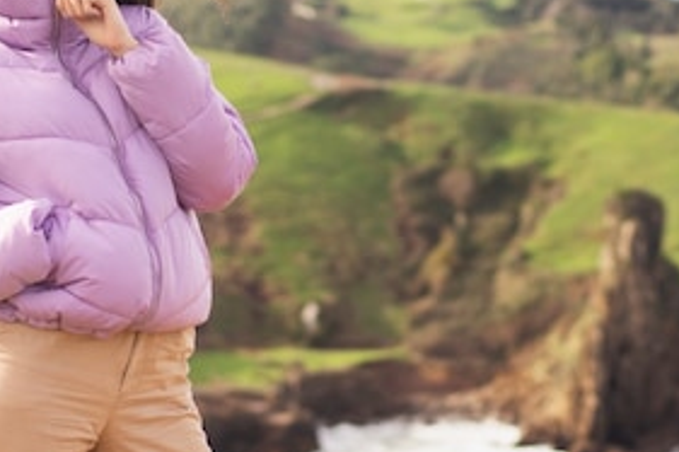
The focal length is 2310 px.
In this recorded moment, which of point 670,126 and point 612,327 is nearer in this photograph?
point 612,327

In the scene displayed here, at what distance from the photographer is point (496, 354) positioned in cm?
5716

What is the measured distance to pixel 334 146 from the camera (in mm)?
67409

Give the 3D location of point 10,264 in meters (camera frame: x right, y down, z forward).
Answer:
(-1.09, 0.13, 7.69)

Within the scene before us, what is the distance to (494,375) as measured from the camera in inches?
2220

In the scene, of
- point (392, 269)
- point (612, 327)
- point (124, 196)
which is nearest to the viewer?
point (124, 196)

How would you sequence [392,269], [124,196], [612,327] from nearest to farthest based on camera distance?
[124,196] < [612,327] < [392,269]

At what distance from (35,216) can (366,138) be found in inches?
2374

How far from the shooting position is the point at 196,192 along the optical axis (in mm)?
8294

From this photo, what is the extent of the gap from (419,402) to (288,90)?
59.6 feet

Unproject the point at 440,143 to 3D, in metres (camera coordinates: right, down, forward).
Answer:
(2.94, -2.38, 66.94)

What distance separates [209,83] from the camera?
8239 millimetres

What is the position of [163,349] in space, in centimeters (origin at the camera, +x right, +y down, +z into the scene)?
(-63, 44, 827)

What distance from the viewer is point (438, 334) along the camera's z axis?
58.0 metres

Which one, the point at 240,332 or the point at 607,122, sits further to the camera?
the point at 607,122

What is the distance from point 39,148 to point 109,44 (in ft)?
1.46

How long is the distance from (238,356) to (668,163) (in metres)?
15.5

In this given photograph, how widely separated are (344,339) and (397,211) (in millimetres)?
6298

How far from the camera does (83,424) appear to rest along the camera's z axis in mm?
8064

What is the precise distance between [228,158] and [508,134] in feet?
196

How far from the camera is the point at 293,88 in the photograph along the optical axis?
71.4 metres

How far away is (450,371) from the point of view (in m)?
56.6

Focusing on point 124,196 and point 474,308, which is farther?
point 474,308
